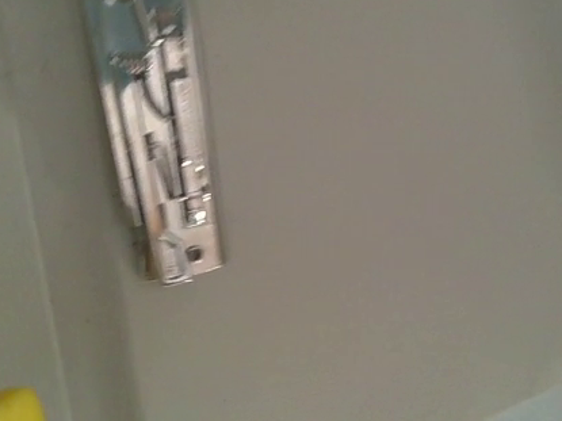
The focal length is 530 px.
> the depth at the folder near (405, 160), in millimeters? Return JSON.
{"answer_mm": 220}
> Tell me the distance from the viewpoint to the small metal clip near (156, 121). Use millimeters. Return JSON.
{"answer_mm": 170}
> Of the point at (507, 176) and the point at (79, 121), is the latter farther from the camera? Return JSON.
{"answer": false}
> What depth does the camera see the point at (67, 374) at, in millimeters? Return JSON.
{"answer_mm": 161}
